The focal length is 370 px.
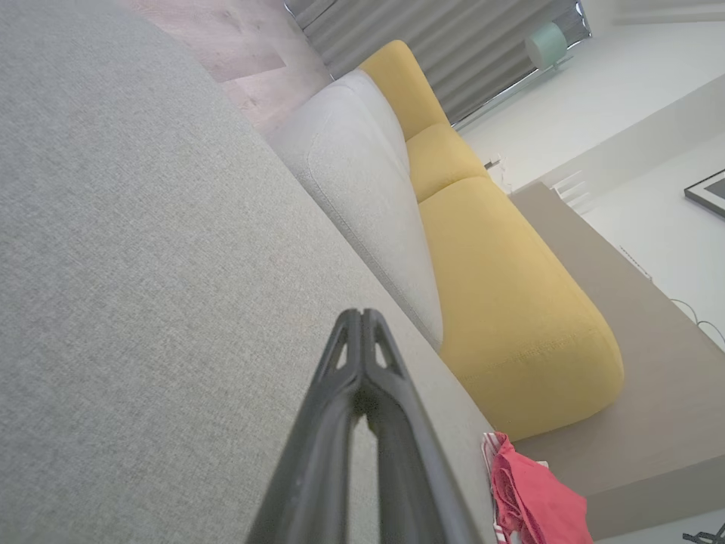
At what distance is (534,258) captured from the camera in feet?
3.347

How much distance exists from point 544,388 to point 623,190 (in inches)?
64.70

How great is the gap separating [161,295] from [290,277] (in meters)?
0.125

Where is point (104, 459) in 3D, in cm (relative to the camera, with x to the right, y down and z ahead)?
(-11.0, 8.0, 15.4)

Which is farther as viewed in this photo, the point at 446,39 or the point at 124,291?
the point at 446,39

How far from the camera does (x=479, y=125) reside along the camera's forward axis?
301.2cm

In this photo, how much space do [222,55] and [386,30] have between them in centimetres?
229.0

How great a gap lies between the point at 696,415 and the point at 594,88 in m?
2.289

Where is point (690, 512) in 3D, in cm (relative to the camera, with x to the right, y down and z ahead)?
(68.1, 50.1, 74.0)

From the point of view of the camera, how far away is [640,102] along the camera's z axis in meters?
1.861

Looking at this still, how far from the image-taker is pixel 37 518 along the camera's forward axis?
0.425ft

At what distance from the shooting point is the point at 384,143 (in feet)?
4.319

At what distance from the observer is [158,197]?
0.241m

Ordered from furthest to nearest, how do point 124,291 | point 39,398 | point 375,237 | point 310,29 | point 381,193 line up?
1. point 310,29
2. point 381,193
3. point 375,237
4. point 124,291
5. point 39,398

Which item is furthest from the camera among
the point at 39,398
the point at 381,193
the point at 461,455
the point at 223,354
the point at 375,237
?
the point at 381,193

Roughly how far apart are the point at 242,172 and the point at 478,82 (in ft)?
11.800

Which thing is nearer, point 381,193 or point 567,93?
point 381,193

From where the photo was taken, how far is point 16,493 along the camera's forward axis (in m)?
0.127

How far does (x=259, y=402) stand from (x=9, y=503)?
0.123 meters

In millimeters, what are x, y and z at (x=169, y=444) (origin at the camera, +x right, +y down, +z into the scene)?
(-94, 84, 177)

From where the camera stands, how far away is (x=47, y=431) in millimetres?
142

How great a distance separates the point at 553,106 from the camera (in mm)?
2436

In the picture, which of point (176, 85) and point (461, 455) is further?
point (461, 455)
